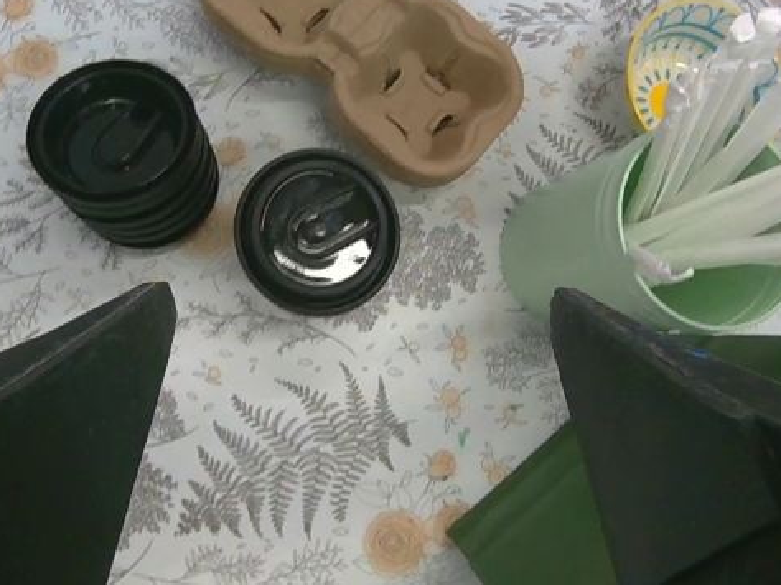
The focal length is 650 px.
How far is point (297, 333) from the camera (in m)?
0.425
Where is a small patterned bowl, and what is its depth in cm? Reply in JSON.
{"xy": [684, 28], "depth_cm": 46.3}
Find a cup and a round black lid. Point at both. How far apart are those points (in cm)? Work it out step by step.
Cup: pixel (564, 233), depth ≈ 35.6 cm
Round black lid: pixel (112, 127), depth ≈ 36.5 cm
Offset in the image plane ≈ 26.0 cm
Depth offset = 36.5 - 35.6 = 0.9 cm
Distance = √(offset in the image plane² + depth offset²) = √(26.0² + 0.9²) = 26.0 cm
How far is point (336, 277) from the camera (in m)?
0.328
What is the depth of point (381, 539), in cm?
41.4
